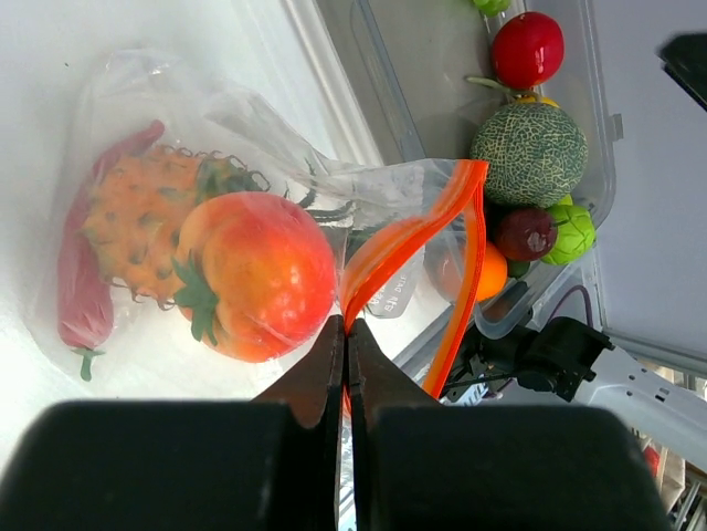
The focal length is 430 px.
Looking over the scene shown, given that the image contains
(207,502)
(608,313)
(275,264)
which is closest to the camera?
(207,502)

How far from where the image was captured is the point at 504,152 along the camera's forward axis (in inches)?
17.34

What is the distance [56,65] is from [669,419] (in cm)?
59.1

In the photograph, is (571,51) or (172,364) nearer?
(172,364)

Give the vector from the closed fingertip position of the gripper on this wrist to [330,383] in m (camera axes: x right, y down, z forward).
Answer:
(-0.003, 0.004, -0.061)

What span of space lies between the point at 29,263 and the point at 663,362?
0.89m

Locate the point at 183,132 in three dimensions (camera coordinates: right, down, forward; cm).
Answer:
(-13.2, -10.6, 32.9)

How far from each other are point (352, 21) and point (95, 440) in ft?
1.45

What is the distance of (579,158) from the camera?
1.449 ft

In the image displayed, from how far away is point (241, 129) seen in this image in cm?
35.4

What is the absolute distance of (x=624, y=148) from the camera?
2.040ft

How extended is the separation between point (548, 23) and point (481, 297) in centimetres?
30.4

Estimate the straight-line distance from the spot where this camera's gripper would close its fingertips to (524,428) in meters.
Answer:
0.12

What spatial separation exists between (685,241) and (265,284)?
0.70m

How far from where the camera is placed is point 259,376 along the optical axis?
1.315 feet

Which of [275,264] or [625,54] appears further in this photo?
[625,54]

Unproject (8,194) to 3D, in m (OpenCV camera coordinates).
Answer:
(-0.222, -0.048, 0.273)

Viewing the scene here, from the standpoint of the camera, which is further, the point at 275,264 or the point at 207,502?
the point at 275,264

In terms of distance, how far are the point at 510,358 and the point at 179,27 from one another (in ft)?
1.60

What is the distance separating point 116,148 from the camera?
0.996 feet

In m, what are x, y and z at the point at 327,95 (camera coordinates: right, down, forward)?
(-0.026, -0.160, 0.396)

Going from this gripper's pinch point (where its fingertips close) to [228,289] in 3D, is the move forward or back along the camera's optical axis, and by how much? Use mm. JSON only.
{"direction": "forward", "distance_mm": 48}

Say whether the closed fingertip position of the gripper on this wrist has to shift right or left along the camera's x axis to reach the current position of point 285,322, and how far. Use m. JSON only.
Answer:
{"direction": "left", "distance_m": 0.029}

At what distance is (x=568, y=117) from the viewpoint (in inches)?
17.47

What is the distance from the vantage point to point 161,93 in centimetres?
31.4

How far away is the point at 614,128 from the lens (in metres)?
0.53

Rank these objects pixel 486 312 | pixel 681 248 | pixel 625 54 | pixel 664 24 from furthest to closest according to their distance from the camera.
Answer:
pixel 681 248, pixel 625 54, pixel 664 24, pixel 486 312
